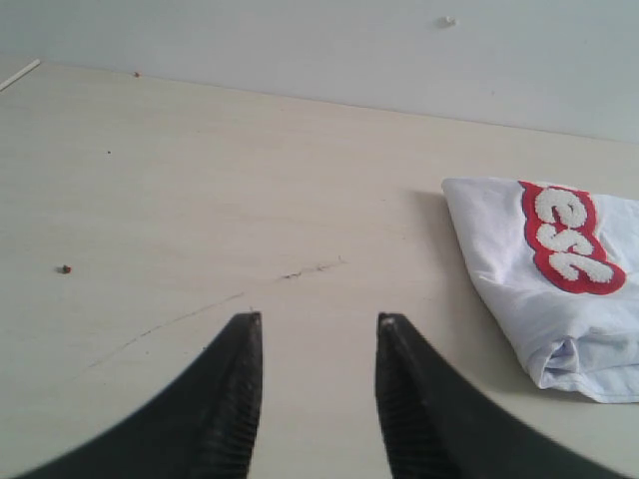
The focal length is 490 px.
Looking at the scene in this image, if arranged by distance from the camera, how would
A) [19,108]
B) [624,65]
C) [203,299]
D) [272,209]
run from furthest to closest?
[624,65] → [19,108] → [272,209] → [203,299]

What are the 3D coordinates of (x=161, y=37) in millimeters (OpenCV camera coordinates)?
(-196, -226, 620)

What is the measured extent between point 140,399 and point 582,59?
0.64 m

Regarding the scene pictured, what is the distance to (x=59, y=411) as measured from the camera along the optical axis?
271 mm

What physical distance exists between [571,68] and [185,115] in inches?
19.32

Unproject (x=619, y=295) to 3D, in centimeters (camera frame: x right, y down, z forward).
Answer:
(22.9, 6.0, 37.7)

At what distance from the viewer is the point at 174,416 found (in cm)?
7.3

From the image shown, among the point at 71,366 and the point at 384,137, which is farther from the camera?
the point at 384,137

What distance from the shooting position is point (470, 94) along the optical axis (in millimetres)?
663

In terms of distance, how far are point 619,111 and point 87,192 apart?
26.29 inches

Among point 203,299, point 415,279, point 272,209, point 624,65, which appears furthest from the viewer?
point 624,65

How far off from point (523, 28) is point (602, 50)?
108 millimetres

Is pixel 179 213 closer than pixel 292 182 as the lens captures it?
Yes

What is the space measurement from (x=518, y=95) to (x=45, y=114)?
579mm

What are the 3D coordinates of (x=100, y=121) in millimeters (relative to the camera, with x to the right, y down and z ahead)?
(-237, -105, 540)

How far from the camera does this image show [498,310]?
0.36 m

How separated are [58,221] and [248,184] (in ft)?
0.54

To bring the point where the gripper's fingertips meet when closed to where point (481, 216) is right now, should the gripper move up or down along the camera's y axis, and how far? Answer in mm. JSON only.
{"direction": "up", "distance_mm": 33}

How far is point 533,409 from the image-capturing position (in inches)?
12.28

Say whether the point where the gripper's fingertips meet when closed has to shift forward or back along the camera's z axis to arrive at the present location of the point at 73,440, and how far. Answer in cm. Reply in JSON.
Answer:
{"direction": "forward", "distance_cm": 14.0}

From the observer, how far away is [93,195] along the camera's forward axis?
43.1 centimetres

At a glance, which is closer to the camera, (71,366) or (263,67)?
(71,366)

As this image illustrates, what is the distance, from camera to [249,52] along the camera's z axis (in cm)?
63.0

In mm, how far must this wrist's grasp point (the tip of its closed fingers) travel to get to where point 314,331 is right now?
225

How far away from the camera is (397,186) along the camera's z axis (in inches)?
20.25

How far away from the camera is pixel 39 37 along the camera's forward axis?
623 millimetres

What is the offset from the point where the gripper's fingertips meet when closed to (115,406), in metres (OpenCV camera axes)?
(-0.115, 0.074, 0.158)
